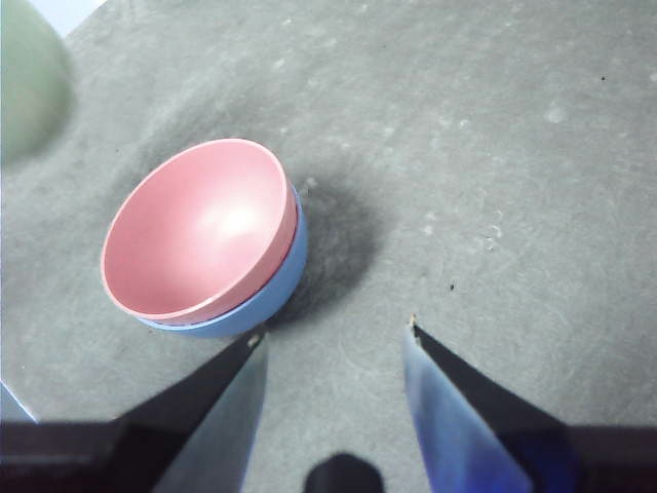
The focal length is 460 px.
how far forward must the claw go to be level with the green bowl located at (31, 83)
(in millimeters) 248 millimeters.
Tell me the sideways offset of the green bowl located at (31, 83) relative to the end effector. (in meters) Something like 0.225 meters to the left.
